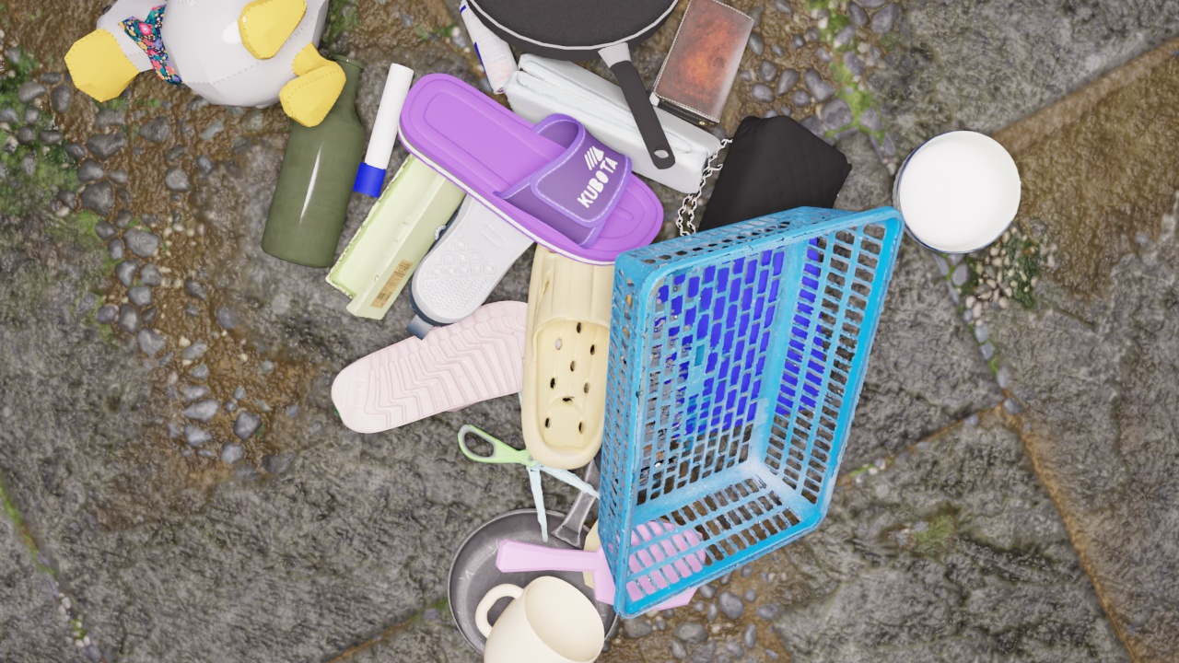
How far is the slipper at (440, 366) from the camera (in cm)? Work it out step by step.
Edges: (330, 394), (526, 336)
Physical size parallel to the image plane ≈ 20.9 cm
Size in the image = √((526 − 330)² + (394 − 336)²) = 204 px
Focal length ≈ 850 px
Distance from the camera = focal length × physical size ÷ size in the image = 850 × 20.9 ÷ 204 = 87.1 cm
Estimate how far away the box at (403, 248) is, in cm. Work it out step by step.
Edges: (439, 174), (347, 311)
Physical size parallel to the image plane ≈ 16.6 cm
Size in the image = √((439 − 347)² + (311 − 174)²) = 165 px
Distance from the camera = focal length × physical size ÷ size in the image = 850 × 16.6 ÷ 165 = 85.5 cm
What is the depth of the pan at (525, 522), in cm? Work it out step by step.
Edges: (596, 456), (478, 650)
Physical size parallel to the image plane ≈ 23.9 cm
Size in the image = √((596 − 478)² + (650 − 456)²) = 227 px
Distance from the camera = focal length × physical size ÷ size in the image = 850 × 23.9 ÷ 227 = 89.5 cm
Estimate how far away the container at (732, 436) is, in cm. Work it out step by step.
Edges: (892, 208), (620, 614)
Physical size parallel to the image plane ≈ 43.1 cm
Size in the image = √((892 − 620)² + (614 − 208)²) = 489 px
Distance from the camera = focal length × physical size ÷ size in the image = 850 × 43.1 ÷ 489 = 74.9 cm
